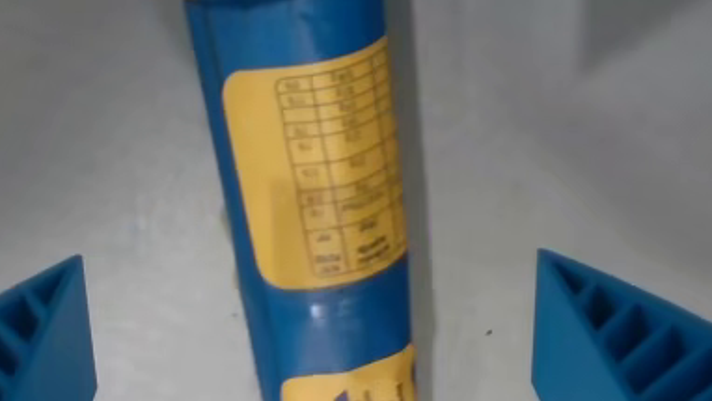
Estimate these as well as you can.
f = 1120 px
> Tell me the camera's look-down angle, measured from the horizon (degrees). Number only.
67
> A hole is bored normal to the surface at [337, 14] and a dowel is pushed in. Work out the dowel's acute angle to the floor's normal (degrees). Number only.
18
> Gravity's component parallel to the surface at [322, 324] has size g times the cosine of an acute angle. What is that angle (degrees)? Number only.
82
